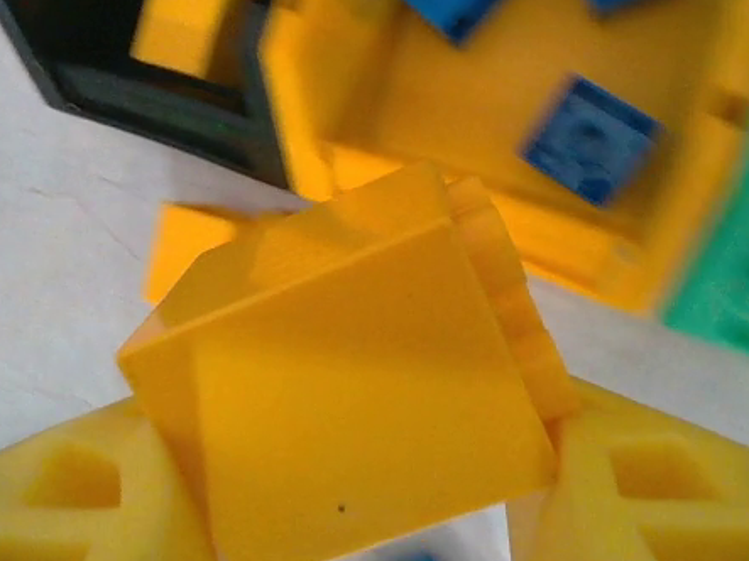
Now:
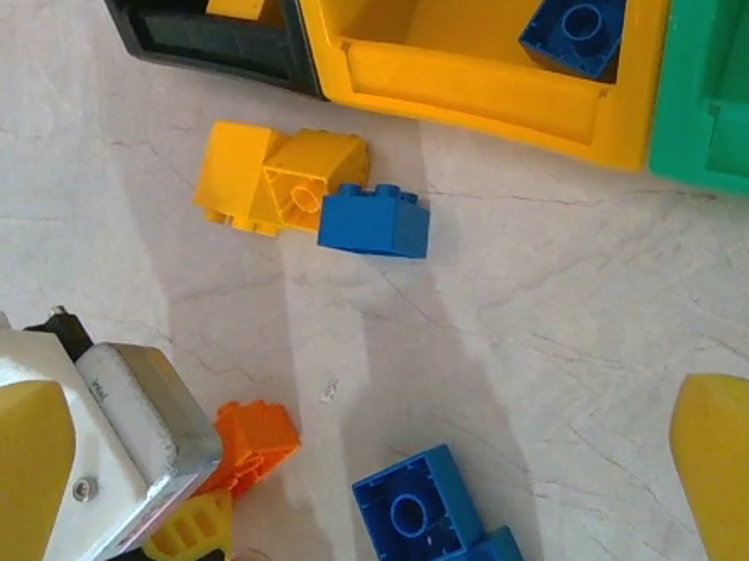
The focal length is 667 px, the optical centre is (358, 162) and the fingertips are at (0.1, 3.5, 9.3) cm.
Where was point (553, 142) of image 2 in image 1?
[558, 280]
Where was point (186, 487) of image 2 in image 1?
out of view
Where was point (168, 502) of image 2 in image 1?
out of view
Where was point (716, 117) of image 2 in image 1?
[745, 295]
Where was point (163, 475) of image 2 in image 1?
out of view
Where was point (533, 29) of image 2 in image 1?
[538, 147]
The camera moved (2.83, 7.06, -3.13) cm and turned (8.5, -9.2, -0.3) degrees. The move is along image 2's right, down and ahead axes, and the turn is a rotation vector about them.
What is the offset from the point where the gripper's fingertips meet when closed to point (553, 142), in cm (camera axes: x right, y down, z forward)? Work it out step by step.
Match in image 1: (558, 280)
Lens distortion: small
Corrected for the turn = (558, 280) rotated by (-8.5, 9.2, 0.3) degrees = (692, 399)
Parallax in y = 399 − 142 = 257 px
Pixels from centre = 399 − 162 = 237 px
Depth = (focal length × move down − pixels from centre × move ahead) ÷ parallax = (667 × 7.06 − 237 × (-3.13)) ÷ 257 = (4709.02 − (-741.81)) ÷ 257 = 5450.83 ÷ 257 = 21.2 cm
Right of the camera = (x − centre x) × depth ÷ focal length = (553 − 358) × 21.2 ÷ 667 = 6.2 cm
Down from the camera = (y − centre y) × depth ÷ focal length = (142 − 162) × 21.2 ÷ 667 = -0.6 cm
From the fingertips = (right, down, depth) − fingertips = (6.2, -0.6, 21.2) − (0.1, 3.5, 9.3) = (6.1, -4.1, 11.9) cm
Would closing now pinch that exact spot? no
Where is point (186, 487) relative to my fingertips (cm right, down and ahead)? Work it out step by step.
Match in image 1: out of view, so can't triangulate
Estimated depth ≈ 16.5 cm
Right of the camera = (x − centre x) × depth ÷ focal length = (186 − 358) × 16.5 ÷ 667 = -4.3 cm
Down from the camera = (y − centre y) × depth ÷ focal length = (487 − 162) × 16.5 ÷ 667 = 8.0 cm
From the fingertips = (right, down, depth) − fingertips = (-4.3, 8.0, 16.5) − (0.1, 3.5, 9.3) = (-4.4, 4.5, 7.2) cm
Would closing now pinch that exact spot? no
